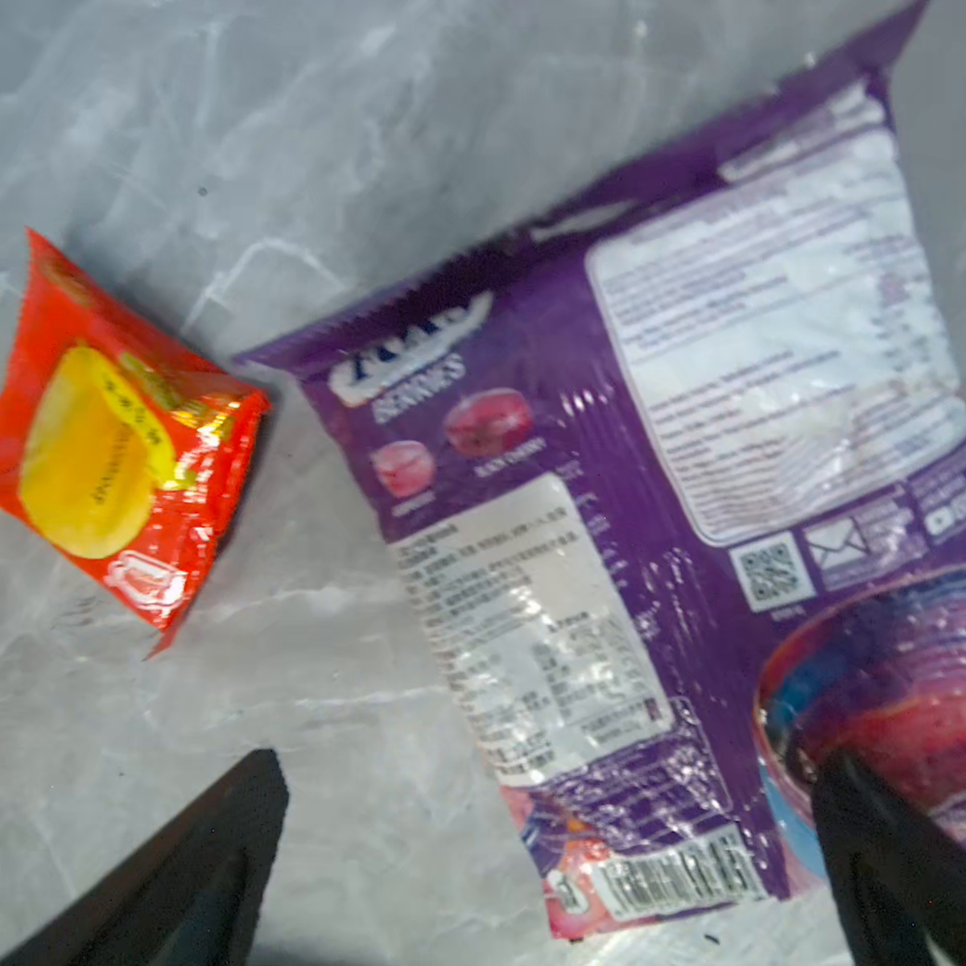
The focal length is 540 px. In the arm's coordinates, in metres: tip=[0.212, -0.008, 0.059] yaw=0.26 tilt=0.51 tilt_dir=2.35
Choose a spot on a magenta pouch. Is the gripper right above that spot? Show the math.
Magenta pouch: at (648, 420)
Where the gripper would land: (576, 726)
Offset right in the image ≈ 0.015 m
Offset up in the image ≈ 0.059 m
Image right, in the arm's axes = (cos(yaw), sin(yaw)) = (cos(0.26), sin(0.26)) = (0.966, 0.257)
Image up, in the arm's axes = (-sin(yaw), cos(yaw)) = (-0.257, 0.966)
Move = offset right · image right + offset up · image up = 0.015 · (0.966, 0.257) + 0.059 · (-0.257, 0.966) = (-0.001, 0.061) m
New position = tip + move = (0.212, -0.008) + (-0.001, 0.061) = (0.211, 0.053) m
Length of the move = √((-0.001)² + 0.061²) = 0.061 m
Lined up (within 0.02 m)? 0.061 ≥ 0.02, so no
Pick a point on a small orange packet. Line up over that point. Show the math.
Small orange packet: at (122, 434)
Where the gripper would land: (576, 726)
Offset right in the image ≈ -0.142 m
Offset up in the image ≈ 0.058 m
Image right, in the arm's axes = (cos(yaw), sin(yaw)) = (cos(0.26), sin(0.26)) = (0.966, 0.257)
Image up, in the arm's axes = (-sin(yaw), cos(yaw)) = (-0.257, 0.966)
Move = offset right · image right + offset up · image up = -0.142 · (0.966, 0.257) + 0.058 · (-0.257, 0.966) = (-0.152, 0.020) m
New position = tip + move = (0.212, -0.008) + (-0.152, 0.020) = (0.060, 0.012) m
Length of the move = √((-0.152)² + 0.020²) = 0.153 m
Lined up before moving (within 0.02 m)? 0.153 ≥ 0.02, so no
